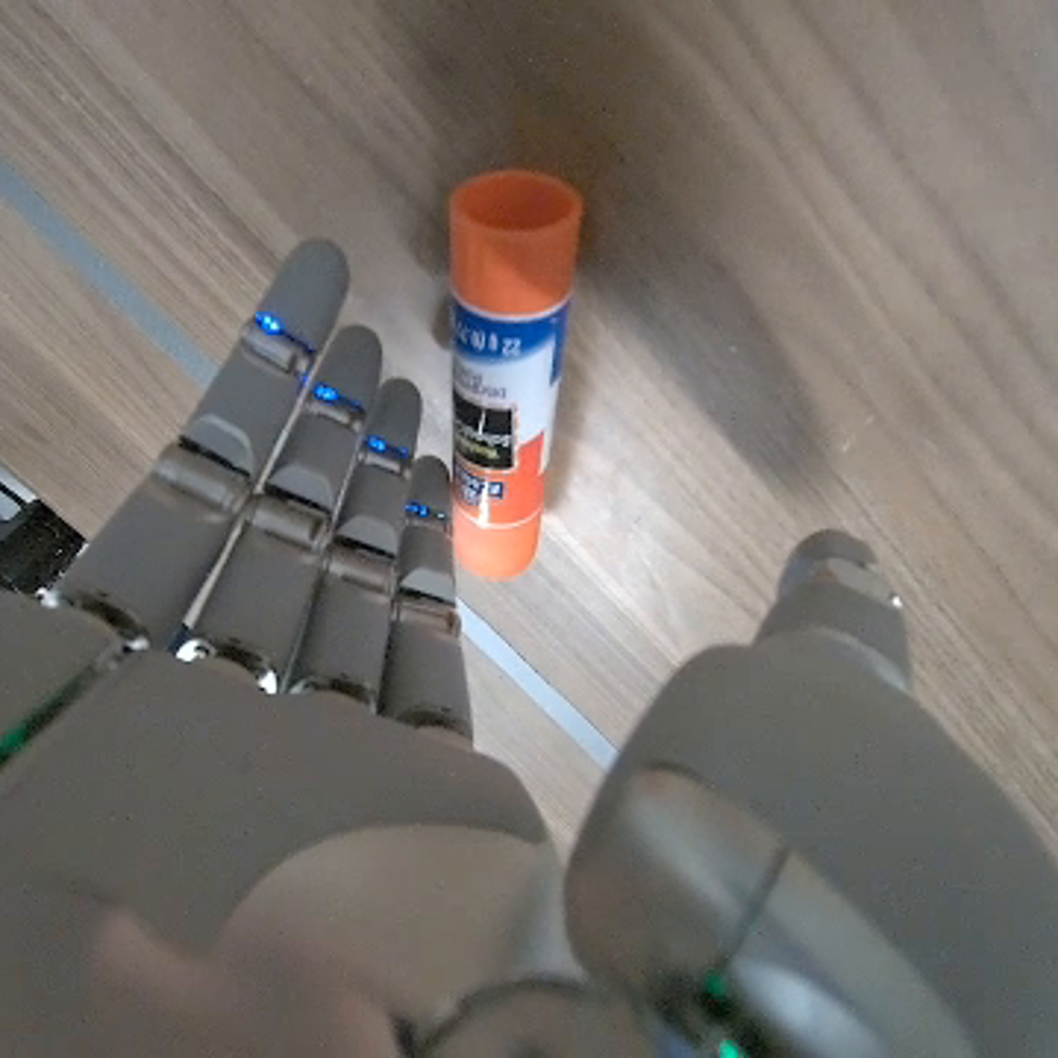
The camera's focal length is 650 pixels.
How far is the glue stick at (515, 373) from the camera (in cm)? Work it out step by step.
True span ~ 9.4 cm
Edges: (515, 171), (515, 574)
Apparent span = 574 - 171 = 403 px
Depth = focal length * true span / apparent span = 650 * 9.4 / 403 = 15.2 cm
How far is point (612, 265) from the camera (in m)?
0.144
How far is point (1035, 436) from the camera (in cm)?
12.7
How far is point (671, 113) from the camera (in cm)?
12.0
